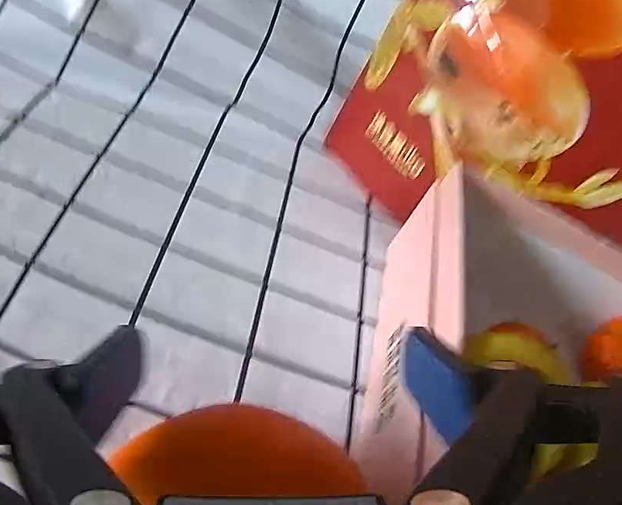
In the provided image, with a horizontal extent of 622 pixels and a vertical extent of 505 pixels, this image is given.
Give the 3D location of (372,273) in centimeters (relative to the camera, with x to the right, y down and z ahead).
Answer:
(3.1, 1.1, 29.4)

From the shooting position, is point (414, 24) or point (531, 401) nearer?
point (531, 401)

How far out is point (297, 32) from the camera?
0.327 m

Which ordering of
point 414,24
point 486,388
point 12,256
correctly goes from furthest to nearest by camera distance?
1. point 414,24
2. point 12,256
3. point 486,388

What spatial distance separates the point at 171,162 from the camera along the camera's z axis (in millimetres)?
288

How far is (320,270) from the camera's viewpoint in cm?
28.1

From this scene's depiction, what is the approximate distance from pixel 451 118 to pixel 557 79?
60mm

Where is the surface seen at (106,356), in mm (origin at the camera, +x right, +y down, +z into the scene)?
(-40, 21, 108)

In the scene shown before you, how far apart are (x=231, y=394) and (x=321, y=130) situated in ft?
0.599

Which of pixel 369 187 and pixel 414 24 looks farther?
pixel 369 187

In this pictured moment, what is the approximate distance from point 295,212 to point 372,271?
0.051m

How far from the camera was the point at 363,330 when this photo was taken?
267 millimetres

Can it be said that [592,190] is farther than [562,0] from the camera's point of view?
Yes

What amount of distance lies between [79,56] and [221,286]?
15.3 centimetres

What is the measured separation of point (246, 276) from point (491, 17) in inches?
6.68

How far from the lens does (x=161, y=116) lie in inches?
12.12

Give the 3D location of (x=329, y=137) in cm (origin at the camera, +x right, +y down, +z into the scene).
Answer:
(1.1, -6.9, 34.2)

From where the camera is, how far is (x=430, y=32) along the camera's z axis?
0.275 m

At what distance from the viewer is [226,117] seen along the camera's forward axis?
325 millimetres

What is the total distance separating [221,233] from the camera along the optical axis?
0.888 feet

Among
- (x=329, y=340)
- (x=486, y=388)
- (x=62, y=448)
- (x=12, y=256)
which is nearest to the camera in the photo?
(x=62, y=448)

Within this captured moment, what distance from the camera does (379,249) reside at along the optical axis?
308 millimetres
